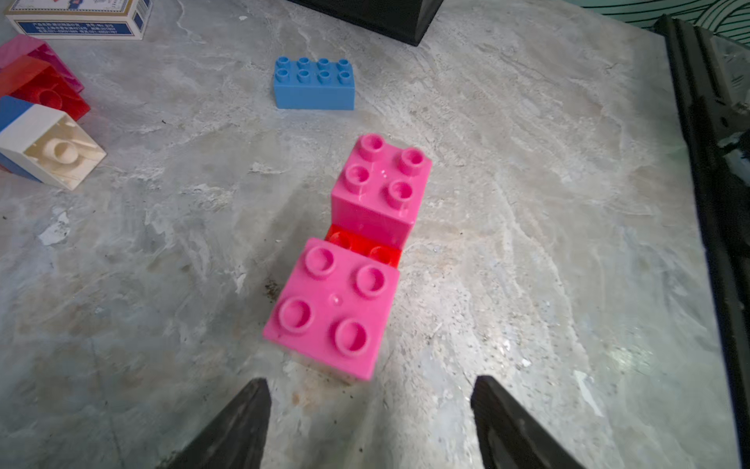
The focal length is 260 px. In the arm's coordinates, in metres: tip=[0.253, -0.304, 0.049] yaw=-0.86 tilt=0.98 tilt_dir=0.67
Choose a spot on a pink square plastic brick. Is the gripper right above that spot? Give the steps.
Pink square plastic brick: pixel (329, 318)
Going straight down, the gripper lands at: (364, 390)
Error right in the image: about -0.014 m
Error up in the image: about 0.016 m
Image right, in the arm's axes = (cos(yaw), sin(yaw)) = (cos(-0.86), sin(-0.86)) = (0.652, -0.758)
Image up, in the arm's axes = (-sin(yaw), cos(yaw)) = (0.758, 0.652)
Move = error right * image right + error up * image up = -0.014 * (0.652, -0.758) + 0.016 * (0.758, 0.652) = (0.003, 0.021) m
New position = tip + move = (0.253, -0.304) + (0.003, 0.021) = (0.256, -0.283) m
Distance to move = sqrt(0.003^2 + 0.021^2) = 0.021 m
Lined up (within 0.02 m)? 0.021 >= 0.02, so no
